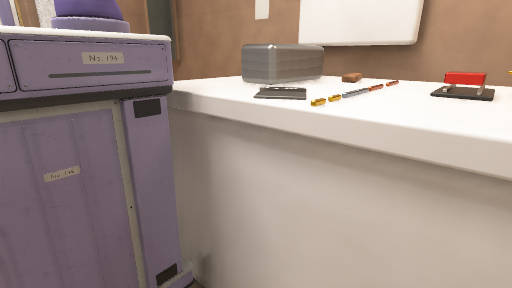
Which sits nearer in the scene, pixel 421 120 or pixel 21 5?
pixel 421 120

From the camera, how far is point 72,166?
0.63 meters

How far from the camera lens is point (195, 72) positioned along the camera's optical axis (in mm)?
2348

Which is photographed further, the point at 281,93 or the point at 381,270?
the point at 281,93

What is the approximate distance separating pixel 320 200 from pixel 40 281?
67.1 centimetres

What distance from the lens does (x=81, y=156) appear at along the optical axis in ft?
2.09

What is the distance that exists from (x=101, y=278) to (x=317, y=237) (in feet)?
1.93

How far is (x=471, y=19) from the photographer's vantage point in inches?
44.27

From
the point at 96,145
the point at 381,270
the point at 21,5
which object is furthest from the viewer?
the point at 21,5

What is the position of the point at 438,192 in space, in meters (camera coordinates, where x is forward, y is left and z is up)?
(0.481, -0.319, -0.085)

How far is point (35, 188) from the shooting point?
0.58 m

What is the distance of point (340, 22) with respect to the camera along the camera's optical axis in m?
1.39

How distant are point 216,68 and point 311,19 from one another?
0.92 meters

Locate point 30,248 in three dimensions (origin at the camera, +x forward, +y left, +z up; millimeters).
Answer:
(601, 493, -229)

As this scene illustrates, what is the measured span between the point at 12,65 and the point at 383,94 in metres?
0.84

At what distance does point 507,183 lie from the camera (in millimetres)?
417

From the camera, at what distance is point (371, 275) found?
605mm

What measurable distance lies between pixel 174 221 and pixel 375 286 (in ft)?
1.91

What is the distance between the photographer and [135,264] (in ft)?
2.67

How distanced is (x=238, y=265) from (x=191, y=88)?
604 mm

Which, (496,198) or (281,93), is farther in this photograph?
(281,93)

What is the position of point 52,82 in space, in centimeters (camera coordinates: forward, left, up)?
(54.8, 40.6, 12.3)

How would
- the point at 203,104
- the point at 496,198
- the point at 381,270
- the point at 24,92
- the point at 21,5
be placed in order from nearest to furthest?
the point at 496,198 → the point at 24,92 → the point at 381,270 → the point at 203,104 → the point at 21,5
